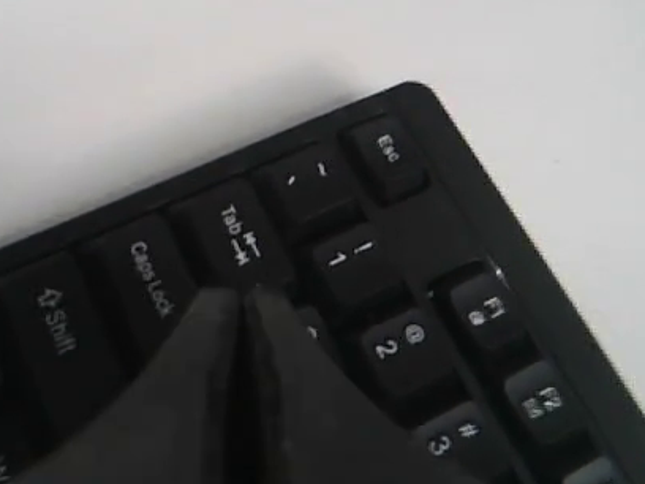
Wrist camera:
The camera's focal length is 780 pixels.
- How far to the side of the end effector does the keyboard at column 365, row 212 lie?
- 2.7 centimetres to the right
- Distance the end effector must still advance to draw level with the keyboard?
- 4.7 centimetres
